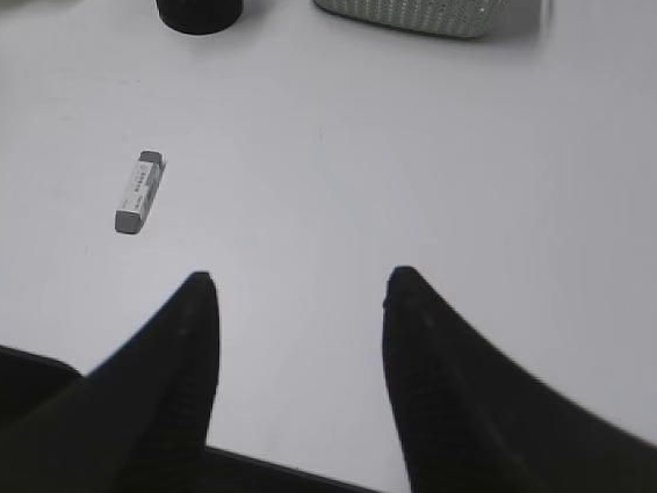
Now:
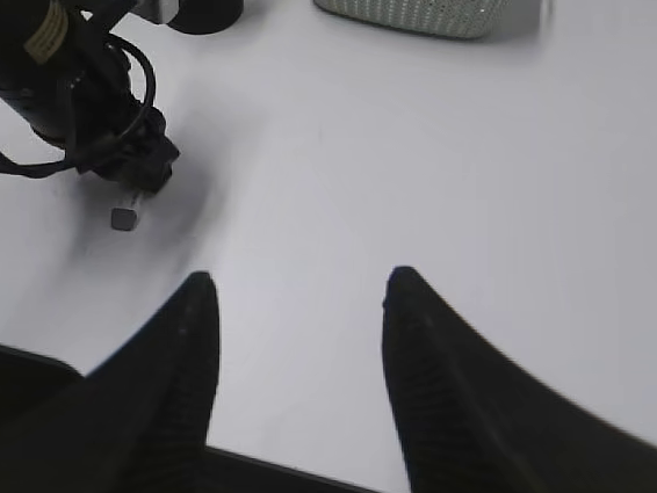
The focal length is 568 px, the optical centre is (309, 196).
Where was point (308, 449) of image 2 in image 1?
[308, 450]
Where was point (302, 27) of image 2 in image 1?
[302, 26]
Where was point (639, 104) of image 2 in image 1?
[639, 104]
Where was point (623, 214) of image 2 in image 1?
[623, 214]
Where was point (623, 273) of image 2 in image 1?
[623, 273]
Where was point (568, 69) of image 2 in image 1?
[568, 68]
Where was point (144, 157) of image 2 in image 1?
moved
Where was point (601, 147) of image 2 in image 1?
[601, 147]
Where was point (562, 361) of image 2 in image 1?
[561, 361]
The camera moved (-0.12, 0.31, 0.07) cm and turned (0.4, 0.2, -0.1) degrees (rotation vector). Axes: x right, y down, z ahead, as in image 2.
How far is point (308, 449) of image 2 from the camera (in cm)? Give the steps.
Match in image 1: (308, 450)
Lens distortion: small
Without the rotation = (308, 450) rotated by (-0.4, -0.2, 0.1) degrees = (306, 455)
Parallax in y = 455 - 449 = 6 px, too small to triangulate
Depth ≈ 30.1 cm
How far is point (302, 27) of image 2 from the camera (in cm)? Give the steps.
Match in image 1: (302, 26)
Lens distortion: small
Without the rotation = (302, 26) rotated by (-0.4, -0.2, 0.1) degrees = (300, 30)
Parallax in y = 30 - 27 = 3 px, too small to triangulate
Depth ≈ 49.8 cm
